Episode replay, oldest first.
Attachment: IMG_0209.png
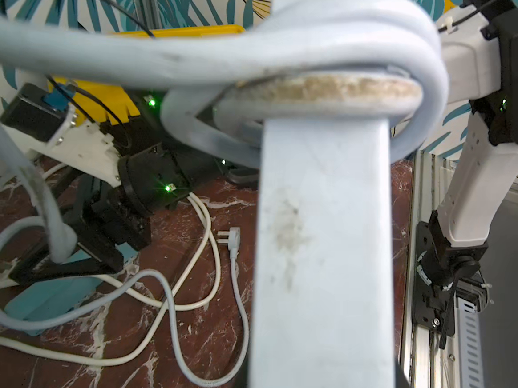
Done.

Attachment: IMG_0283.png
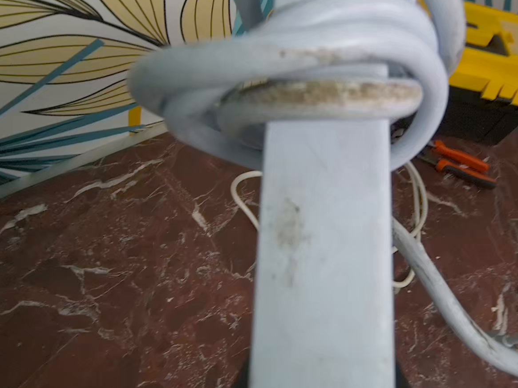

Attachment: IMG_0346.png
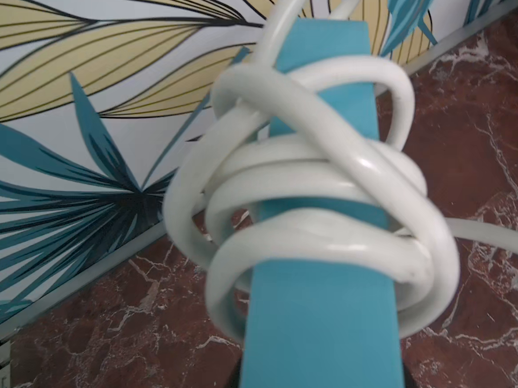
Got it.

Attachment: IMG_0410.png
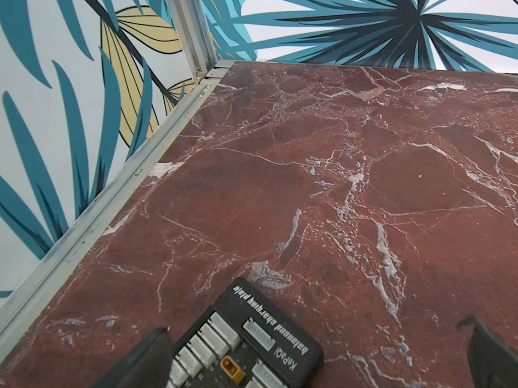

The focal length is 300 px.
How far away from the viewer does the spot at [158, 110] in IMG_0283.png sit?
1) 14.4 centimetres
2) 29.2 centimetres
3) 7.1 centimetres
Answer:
3)
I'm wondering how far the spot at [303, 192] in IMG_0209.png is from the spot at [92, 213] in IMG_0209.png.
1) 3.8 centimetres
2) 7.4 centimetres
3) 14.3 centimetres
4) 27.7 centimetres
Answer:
4)
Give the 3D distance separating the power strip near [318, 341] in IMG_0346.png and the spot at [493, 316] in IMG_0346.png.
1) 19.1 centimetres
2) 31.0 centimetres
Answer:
2)
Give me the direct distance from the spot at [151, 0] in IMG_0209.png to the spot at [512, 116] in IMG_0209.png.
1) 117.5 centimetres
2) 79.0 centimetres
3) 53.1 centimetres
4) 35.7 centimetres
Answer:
2)
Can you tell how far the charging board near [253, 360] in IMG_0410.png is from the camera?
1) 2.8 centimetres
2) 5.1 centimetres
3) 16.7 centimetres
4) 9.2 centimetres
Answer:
3)
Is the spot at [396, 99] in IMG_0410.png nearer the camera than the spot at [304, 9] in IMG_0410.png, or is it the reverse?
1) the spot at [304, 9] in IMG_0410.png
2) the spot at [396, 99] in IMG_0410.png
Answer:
2)
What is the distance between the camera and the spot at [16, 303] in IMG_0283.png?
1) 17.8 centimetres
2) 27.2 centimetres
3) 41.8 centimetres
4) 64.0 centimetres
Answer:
3)
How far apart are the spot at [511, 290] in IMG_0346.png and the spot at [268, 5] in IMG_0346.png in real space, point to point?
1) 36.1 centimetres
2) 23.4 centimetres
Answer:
1)
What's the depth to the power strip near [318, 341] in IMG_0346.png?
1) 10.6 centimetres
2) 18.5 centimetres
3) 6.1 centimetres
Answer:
3)
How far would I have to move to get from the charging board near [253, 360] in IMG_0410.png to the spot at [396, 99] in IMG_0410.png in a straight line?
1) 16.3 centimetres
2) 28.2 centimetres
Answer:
2)
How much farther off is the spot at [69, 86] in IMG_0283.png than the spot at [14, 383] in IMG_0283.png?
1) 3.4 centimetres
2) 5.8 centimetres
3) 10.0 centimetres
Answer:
2)
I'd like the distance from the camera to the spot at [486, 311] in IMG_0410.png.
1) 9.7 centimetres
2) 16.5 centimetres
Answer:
2)
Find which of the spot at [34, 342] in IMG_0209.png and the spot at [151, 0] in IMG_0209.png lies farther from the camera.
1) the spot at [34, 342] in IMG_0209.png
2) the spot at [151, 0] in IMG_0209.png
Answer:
2)
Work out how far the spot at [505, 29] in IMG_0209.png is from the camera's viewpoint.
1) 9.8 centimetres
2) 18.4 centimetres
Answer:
2)
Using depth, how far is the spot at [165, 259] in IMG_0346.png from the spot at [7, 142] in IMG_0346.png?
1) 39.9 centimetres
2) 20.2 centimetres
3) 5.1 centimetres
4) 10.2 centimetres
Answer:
2)
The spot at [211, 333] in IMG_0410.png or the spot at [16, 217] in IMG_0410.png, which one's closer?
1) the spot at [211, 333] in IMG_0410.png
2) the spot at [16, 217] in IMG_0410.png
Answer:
1)
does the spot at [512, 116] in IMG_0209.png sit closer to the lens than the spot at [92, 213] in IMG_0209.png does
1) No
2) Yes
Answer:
2)
